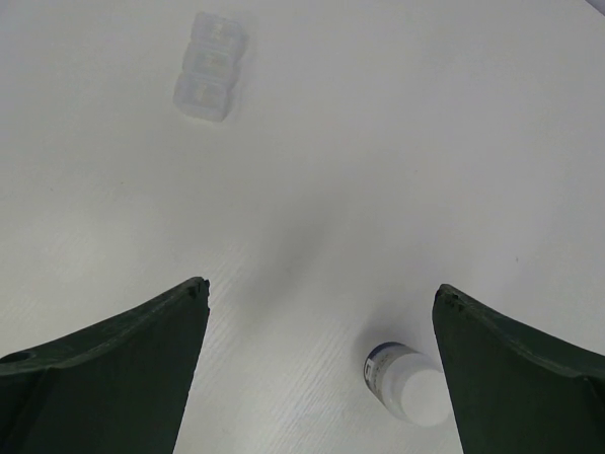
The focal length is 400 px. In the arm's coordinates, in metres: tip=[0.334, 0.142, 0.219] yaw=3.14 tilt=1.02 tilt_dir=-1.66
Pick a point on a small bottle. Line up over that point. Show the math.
Small bottle: at (403, 379)
Going straight down, the gripper lands at: (290, 295)
Offset right in the image ≈ 0.074 m
Offset up in the image ≈ -0.058 m
Image right, in the arm's axes = (cos(yaw), sin(yaw)) = (cos(3.14), sin(3.14)) = (-1.000, 0.002)
Image up, in the arm's axes = (-sin(yaw), cos(yaw)) = (-0.002, -1.000)
Move = offset right * image right + offset up * image up = 0.074 * (-1.000, 0.002) + (-0.058) * (-0.002, -1.000) = (-0.074, 0.058) m
New position = tip + move = (0.334, 0.142) + (-0.074, 0.058) = (0.260, 0.200) m
Distance to move = sqrt((-0.074)^2 + 0.058^2) = 0.094 m
Already lined up (within 0.02 m)? 0.094 >= 0.02, so no
